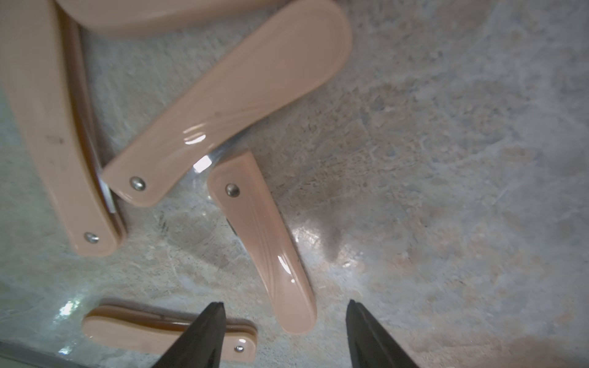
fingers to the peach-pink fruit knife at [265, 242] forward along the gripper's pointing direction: 1.3 centimetres
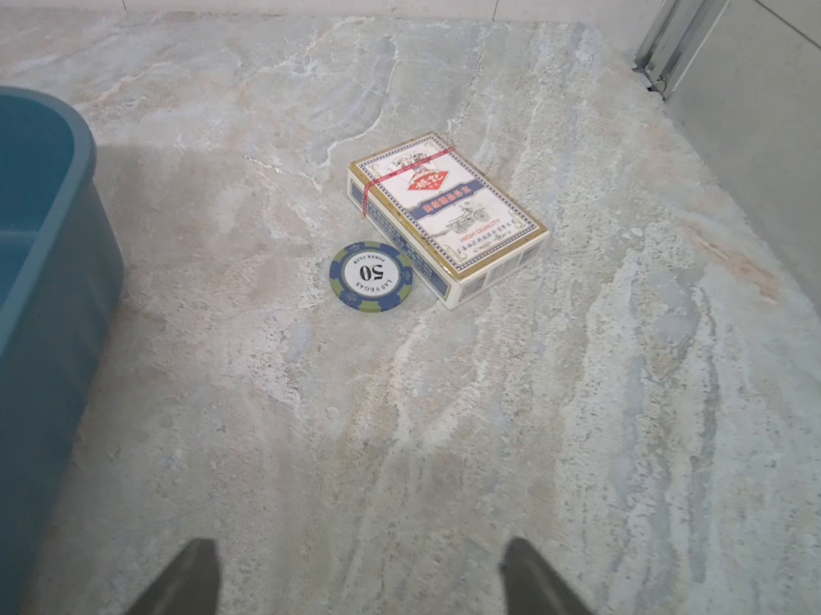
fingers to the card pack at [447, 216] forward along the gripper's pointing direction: 14.3 centimetres
